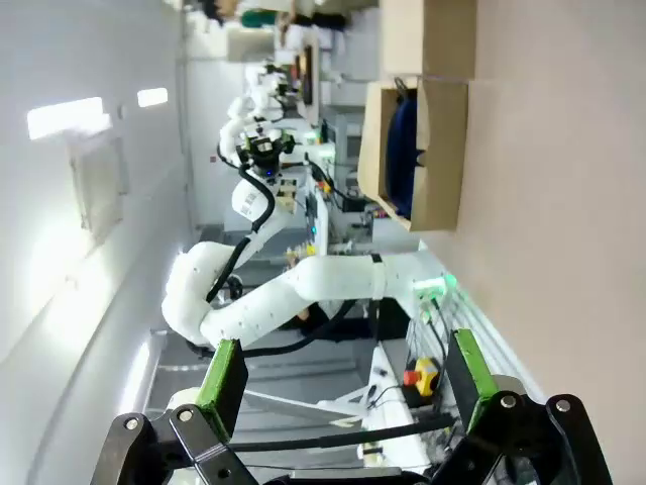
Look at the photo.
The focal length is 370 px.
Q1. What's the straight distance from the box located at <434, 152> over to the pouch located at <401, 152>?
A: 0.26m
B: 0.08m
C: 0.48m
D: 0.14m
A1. B: 0.08m

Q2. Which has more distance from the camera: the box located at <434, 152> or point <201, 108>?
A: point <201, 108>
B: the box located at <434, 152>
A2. A: point <201, 108>

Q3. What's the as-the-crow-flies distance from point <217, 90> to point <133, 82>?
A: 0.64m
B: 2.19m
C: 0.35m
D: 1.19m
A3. B: 2.19m

